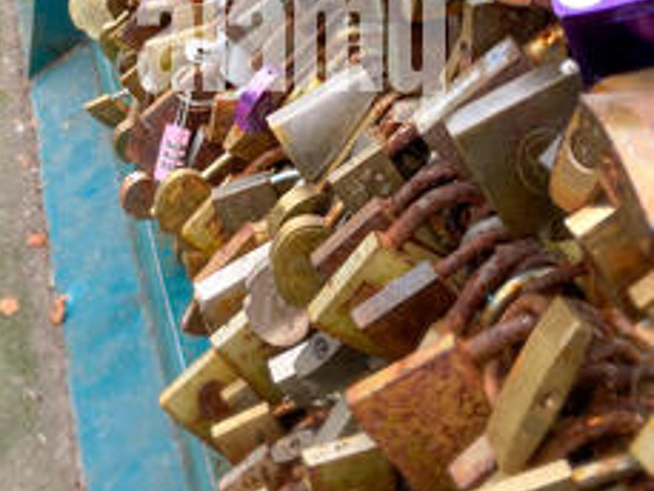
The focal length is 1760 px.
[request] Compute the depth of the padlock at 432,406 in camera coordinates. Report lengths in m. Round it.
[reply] 0.43
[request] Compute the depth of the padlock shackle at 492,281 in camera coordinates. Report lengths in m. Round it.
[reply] 0.44
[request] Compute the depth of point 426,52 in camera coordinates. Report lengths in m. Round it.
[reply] 0.51
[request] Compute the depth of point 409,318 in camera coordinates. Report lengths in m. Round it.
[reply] 0.47
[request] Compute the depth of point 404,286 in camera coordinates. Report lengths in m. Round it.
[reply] 0.47
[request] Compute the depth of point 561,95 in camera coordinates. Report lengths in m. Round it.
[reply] 0.43
